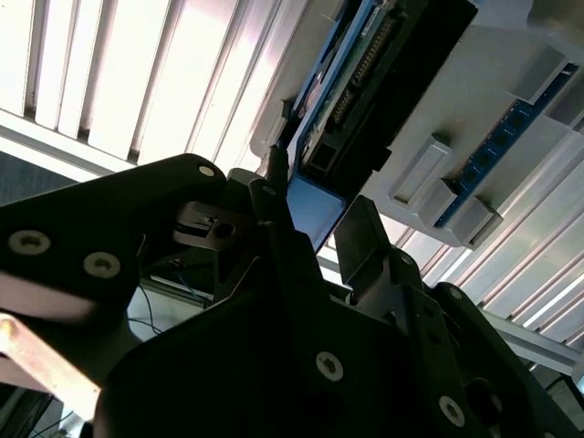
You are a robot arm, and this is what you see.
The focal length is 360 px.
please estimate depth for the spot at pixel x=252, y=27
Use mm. Somewhere near 237 mm.
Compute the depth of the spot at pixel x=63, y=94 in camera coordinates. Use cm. 26.2 cm or so.
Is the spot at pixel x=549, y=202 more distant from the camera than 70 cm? No.
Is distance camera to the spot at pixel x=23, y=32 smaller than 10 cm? No.
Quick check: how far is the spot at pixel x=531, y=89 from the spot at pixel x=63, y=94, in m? About 0.324 m apart.
